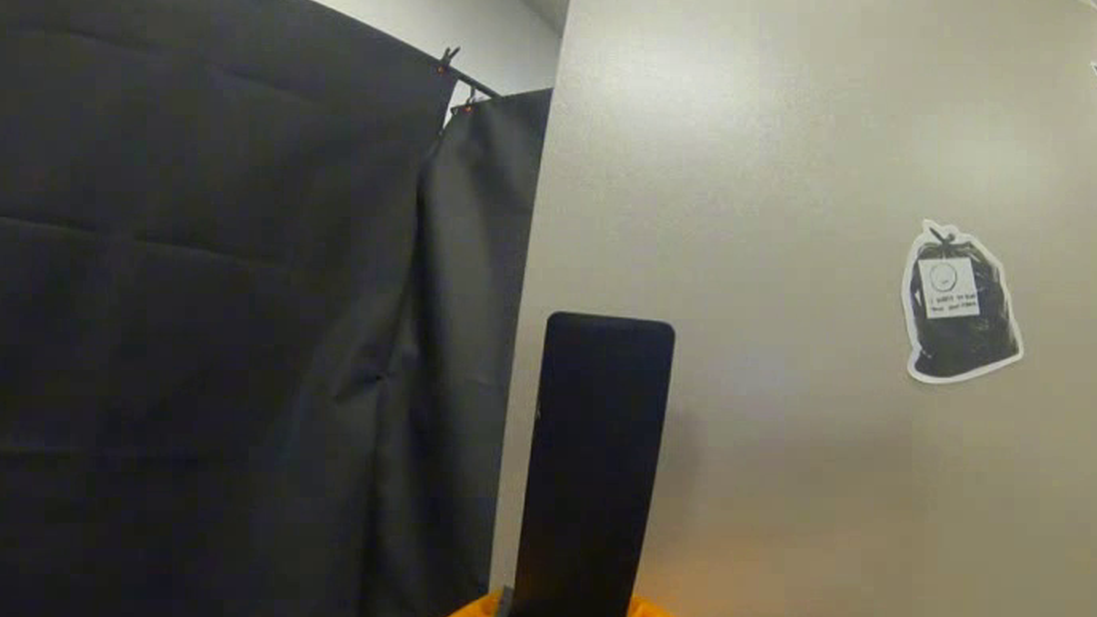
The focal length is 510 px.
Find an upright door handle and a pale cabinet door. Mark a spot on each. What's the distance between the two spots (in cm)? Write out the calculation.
Upright door handle: pixel (587, 517), depth ≈ 11.3 cm
Pale cabinet door: pixel (890, 310), depth ≈ 12.7 cm
Difference across the image ≈ 10.9 cm
Depth difference = 12.7 - 11.3 = 1.4 cm
Distance = sqrt(difference across the image^2 + depth difference^2) = sqrt(10.9^2 + 1.4^2) = 11.0 cm
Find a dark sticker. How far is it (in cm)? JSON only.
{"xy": [959, 303], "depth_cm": 11.8}
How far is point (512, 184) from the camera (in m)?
1.01
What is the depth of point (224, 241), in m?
0.69
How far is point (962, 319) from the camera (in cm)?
11.8
